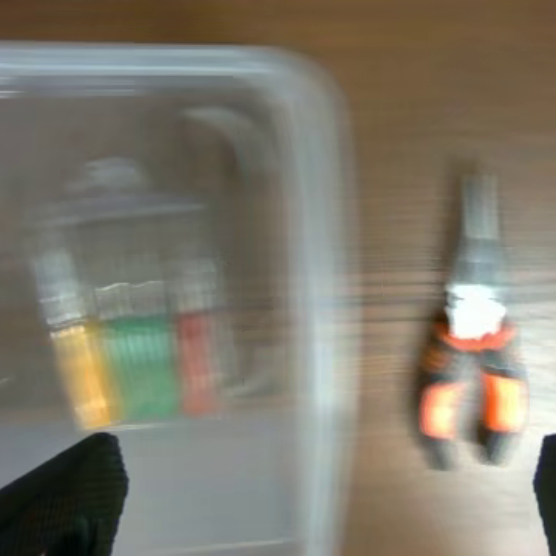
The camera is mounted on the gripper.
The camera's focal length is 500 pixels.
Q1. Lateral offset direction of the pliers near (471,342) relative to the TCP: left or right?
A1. right

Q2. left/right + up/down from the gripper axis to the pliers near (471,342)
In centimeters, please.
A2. 7.2 to the right, 6.5 down

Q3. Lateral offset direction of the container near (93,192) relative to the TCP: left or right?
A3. left

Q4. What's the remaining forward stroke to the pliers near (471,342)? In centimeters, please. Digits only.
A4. 14.6

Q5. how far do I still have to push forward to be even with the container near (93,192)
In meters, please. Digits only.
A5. 0.146

